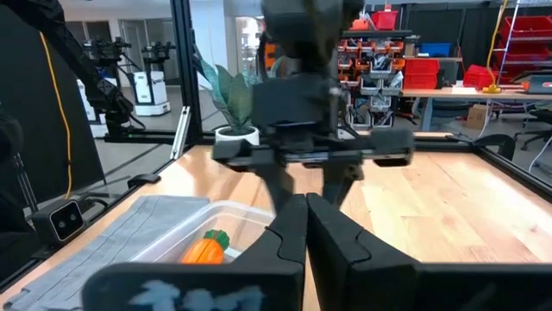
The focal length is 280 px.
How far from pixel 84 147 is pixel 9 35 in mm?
854

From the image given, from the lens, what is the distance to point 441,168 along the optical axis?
1.904 ft

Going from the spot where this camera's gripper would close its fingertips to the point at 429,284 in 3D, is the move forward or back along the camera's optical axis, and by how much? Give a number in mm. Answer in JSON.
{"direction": "back", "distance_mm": 74}

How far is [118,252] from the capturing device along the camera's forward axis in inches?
13.25

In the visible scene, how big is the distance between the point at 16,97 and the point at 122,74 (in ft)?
5.871

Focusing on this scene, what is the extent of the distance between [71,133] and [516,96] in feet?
10.567

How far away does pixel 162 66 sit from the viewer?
3551 mm

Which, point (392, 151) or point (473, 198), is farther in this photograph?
point (473, 198)

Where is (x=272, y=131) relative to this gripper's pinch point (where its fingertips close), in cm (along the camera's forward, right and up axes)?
(12.5, -1.5, 3.9)

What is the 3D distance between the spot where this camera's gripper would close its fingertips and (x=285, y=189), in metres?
0.148

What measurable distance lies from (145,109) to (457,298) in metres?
4.051

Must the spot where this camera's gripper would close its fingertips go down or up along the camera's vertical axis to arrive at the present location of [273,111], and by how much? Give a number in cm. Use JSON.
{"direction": "up", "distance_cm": 5.3}

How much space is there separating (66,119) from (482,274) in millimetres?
2675

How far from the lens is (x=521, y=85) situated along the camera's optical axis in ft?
6.423

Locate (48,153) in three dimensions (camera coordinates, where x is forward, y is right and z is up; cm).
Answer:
(204.3, -169.1, 2.1)

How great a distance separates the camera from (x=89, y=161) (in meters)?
2.288

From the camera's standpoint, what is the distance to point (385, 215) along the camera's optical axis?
42.2cm

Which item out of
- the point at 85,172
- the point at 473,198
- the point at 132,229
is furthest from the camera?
the point at 85,172

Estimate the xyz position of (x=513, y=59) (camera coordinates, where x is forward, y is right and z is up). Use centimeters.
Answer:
(331.5, 282.4, 116.0)

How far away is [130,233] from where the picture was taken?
369mm

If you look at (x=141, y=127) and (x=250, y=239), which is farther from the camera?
(x=141, y=127)

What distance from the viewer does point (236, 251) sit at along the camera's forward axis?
0.349m

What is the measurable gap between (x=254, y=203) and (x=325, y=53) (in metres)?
0.293

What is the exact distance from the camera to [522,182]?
0.500 metres

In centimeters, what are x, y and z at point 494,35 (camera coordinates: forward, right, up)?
(329.8, 258.4, 143.2)

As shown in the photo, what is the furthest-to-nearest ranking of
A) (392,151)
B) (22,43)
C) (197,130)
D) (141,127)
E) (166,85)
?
(166,85) > (22,43) > (141,127) > (197,130) > (392,151)

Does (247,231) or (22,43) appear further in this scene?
(22,43)
